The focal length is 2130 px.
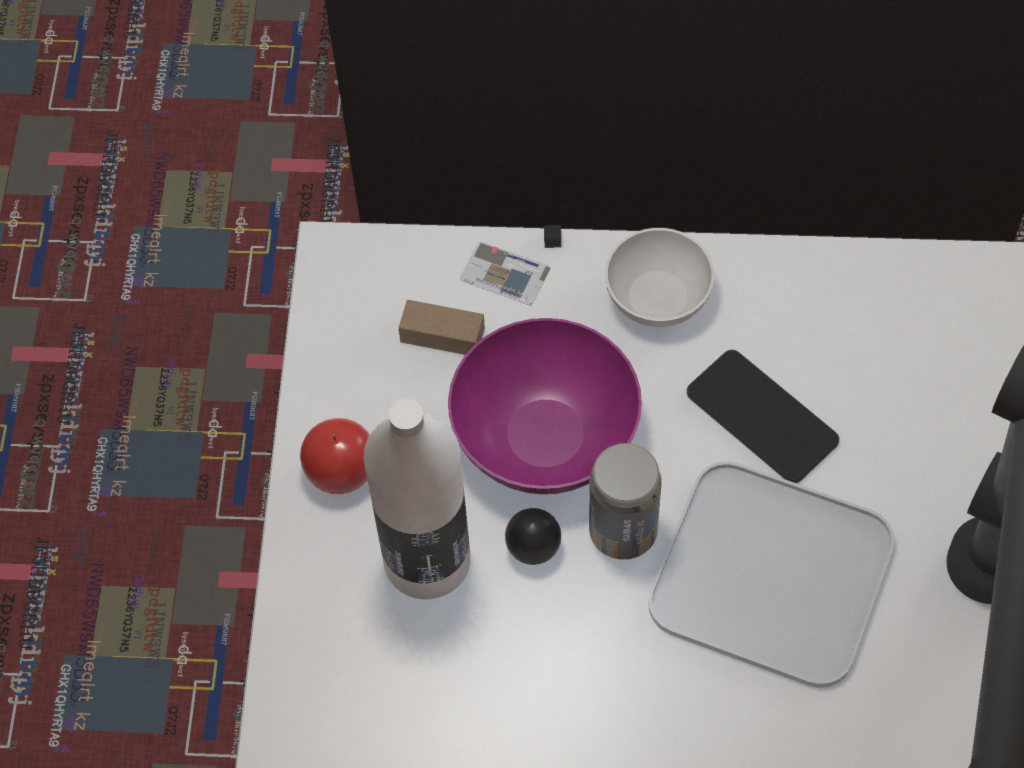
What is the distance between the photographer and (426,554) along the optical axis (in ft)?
6.672

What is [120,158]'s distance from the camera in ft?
10.657

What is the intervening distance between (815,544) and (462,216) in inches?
38.68

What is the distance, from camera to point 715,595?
2119 mm

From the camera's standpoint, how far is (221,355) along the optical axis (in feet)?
10.095

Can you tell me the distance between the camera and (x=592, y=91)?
269.4cm

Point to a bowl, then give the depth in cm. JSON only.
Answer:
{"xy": [659, 277], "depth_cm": 229.7}

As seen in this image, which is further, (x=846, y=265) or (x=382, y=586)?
(x=846, y=265)

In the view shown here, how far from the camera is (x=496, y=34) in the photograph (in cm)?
260.3

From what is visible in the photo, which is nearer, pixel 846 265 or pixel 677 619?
pixel 677 619

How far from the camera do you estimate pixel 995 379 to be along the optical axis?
87.85 inches

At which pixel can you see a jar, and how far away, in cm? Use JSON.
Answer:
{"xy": [624, 501], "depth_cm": 202.8}

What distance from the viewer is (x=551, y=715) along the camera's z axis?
2.066 metres

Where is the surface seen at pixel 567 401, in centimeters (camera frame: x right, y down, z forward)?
(5.8, 1.8, 222.6)

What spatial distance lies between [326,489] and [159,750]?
0.791 metres

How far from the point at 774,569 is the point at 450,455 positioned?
0.395m

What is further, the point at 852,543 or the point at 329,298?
the point at 329,298

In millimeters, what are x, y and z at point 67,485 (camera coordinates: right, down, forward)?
(-621, 142, 2982)

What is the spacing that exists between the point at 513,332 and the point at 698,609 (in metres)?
0.344
